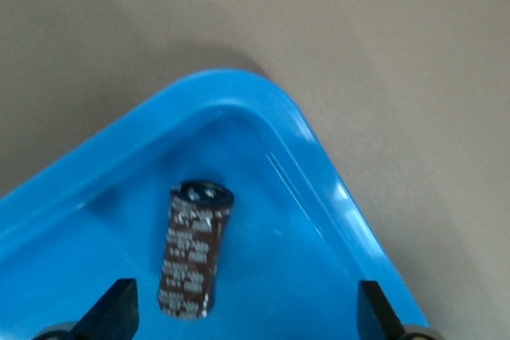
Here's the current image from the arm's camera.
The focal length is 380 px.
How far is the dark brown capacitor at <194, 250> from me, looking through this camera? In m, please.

0.167

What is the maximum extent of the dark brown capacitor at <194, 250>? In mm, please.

66

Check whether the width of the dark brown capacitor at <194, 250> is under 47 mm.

yes

